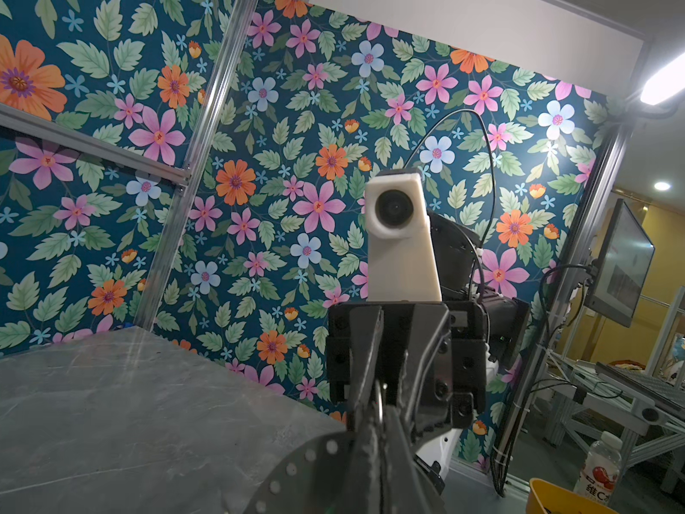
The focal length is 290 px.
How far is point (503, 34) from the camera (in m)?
0.79
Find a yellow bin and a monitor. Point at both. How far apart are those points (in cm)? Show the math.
Yellow bin: at (549, 498), depth ≈ 63.9 cm
Monitor: at (626, 255), depth ≈ 61.4 cm
Gap in the image plane ≈ 52.7 cm
Depth gap = 63.9 - 61.4 = 2.5 cm
Total distance = sqrt(gap in the image plane^2 + depth gap^2) = sqrt(52.7^2 + 2.5^2) = 52.8 cm
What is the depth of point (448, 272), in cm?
25.6
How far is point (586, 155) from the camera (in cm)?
70.3
